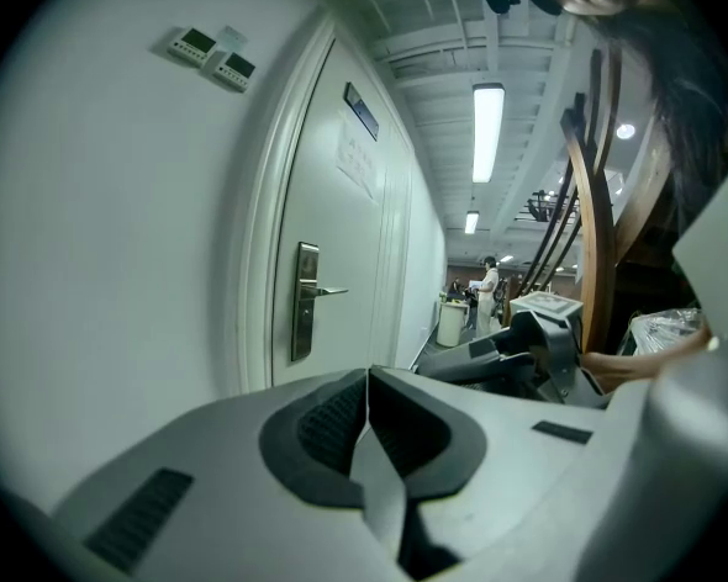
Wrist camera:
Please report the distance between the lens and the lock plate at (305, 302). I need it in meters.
0.501 m from the camera.

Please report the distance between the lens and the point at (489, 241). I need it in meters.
3.323 m from the camera.

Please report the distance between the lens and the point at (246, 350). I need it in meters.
0.351 m from the camera.

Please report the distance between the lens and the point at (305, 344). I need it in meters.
0.522 m from the camera.

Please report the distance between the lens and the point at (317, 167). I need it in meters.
0.471 m from the camera.

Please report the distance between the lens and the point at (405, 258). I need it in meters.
1.223 m from the camera.

